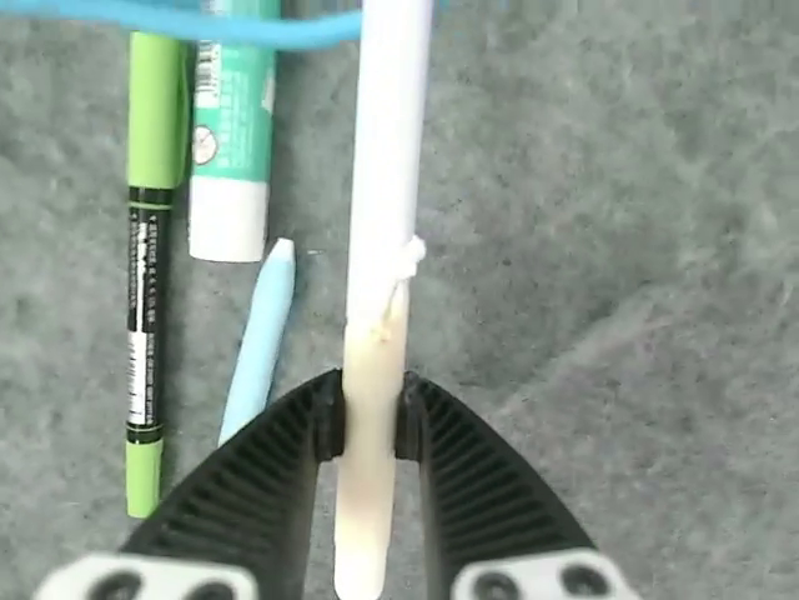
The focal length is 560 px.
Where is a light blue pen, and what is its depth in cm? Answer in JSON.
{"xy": [270, 306], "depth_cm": 17.0}
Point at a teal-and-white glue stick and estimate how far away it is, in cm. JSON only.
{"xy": [234, 84], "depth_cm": 15.4}
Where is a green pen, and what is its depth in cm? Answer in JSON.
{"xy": [159, 100], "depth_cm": 15.6}
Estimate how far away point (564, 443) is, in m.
0.184
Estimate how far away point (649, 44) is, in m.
0.165
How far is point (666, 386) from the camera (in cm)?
18.2
